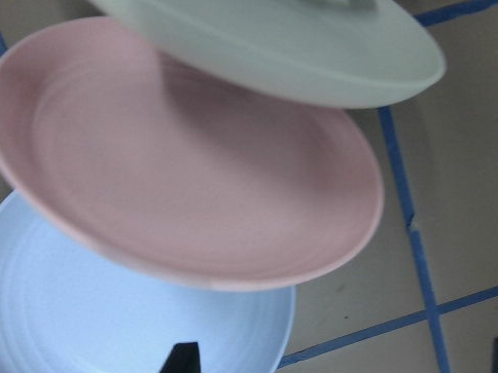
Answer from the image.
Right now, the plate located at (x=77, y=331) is 22.0 cm from the gripper tips.
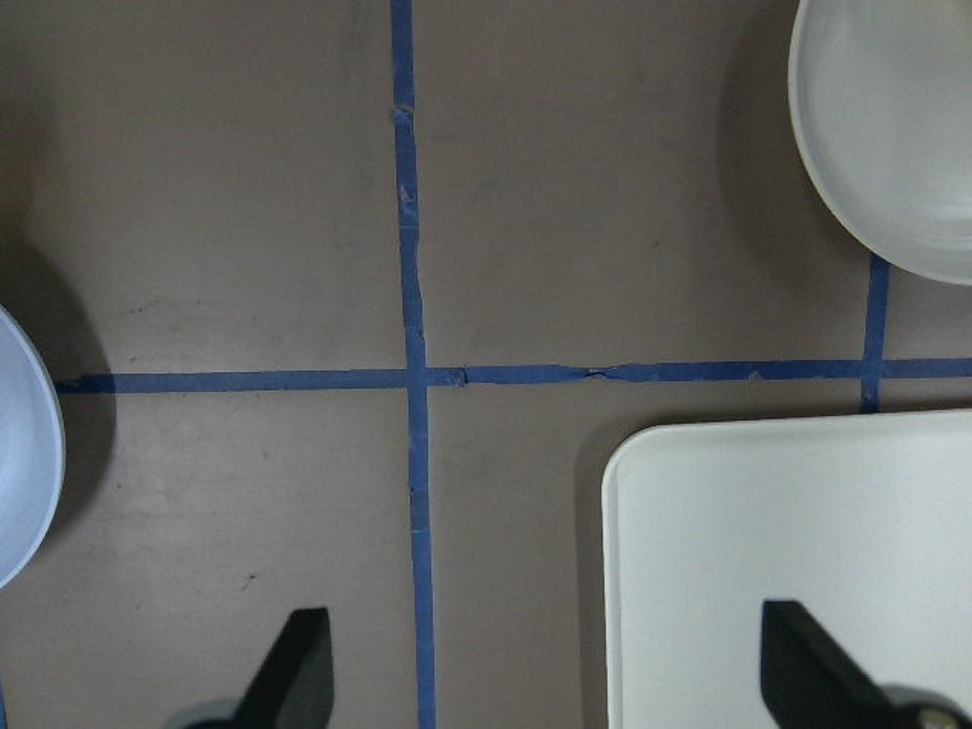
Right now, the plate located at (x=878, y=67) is 31.8 cm from the gripper tips.
